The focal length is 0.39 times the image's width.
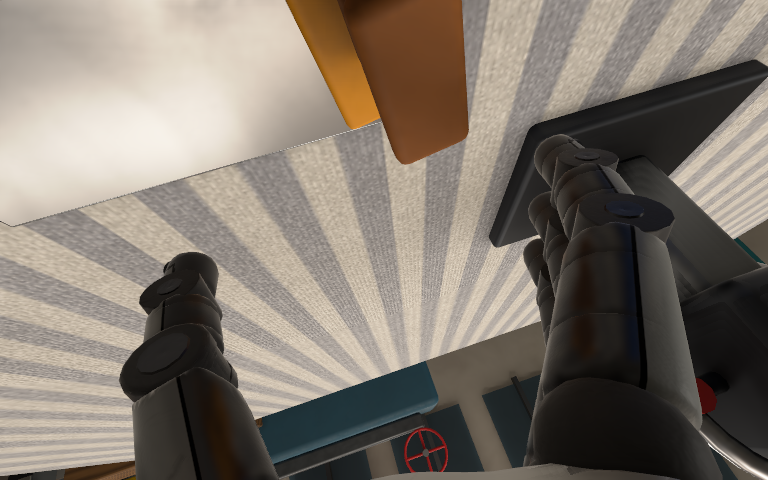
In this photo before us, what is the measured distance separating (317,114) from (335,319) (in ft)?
1.453

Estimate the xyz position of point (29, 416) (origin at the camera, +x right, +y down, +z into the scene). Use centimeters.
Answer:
(-59.8, 29.8, 54.1)

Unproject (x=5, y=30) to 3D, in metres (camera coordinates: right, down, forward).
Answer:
(-0.166, -0.092, 0.141)

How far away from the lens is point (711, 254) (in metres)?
0.309

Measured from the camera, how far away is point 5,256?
25.5cm

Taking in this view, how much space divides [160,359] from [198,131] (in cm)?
17.1

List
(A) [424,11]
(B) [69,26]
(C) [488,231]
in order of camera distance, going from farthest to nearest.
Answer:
1. (C) [488,231]
2. (B) [69,26]
3. (A) [424,11]

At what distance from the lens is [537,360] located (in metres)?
4.063

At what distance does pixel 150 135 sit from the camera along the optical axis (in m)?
0.198

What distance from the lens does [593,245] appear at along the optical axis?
63mm

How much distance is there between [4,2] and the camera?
134 mm

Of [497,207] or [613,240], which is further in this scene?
[497,207]

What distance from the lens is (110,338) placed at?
40.9 cm

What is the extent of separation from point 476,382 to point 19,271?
4369 millimetres

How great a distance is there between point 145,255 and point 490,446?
14.221 feet

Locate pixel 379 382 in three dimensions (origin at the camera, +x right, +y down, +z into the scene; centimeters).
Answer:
(-3.2, 100.0, 225.1)

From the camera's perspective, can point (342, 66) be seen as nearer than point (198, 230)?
Yes

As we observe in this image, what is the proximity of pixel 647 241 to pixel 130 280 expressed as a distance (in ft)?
1.339

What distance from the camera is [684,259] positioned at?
0.310m

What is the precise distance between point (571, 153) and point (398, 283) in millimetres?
454

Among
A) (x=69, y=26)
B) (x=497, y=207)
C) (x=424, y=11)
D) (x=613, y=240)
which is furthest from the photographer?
(x=497, y=207)

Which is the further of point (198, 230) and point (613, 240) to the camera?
point (198, 230)

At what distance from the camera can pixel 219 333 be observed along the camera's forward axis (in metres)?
0.103
